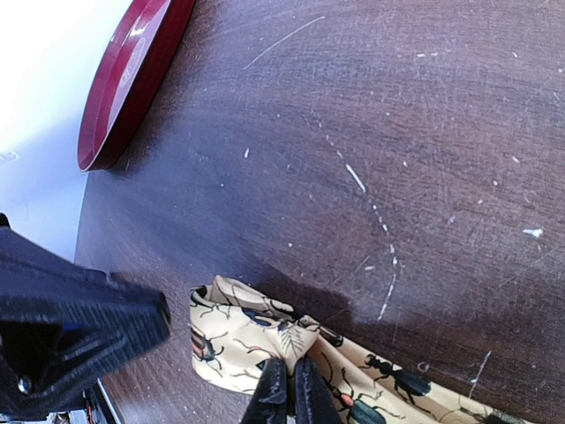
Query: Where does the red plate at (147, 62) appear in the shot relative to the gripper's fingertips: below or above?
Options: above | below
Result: above
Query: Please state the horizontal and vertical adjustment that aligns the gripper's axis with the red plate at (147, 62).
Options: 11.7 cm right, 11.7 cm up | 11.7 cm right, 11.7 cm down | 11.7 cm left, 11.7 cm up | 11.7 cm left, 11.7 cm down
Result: 11.7 cm left, 11.7 cm up
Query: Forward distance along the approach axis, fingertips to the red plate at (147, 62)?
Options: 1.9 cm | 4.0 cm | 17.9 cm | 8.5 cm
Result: 17.9 cm
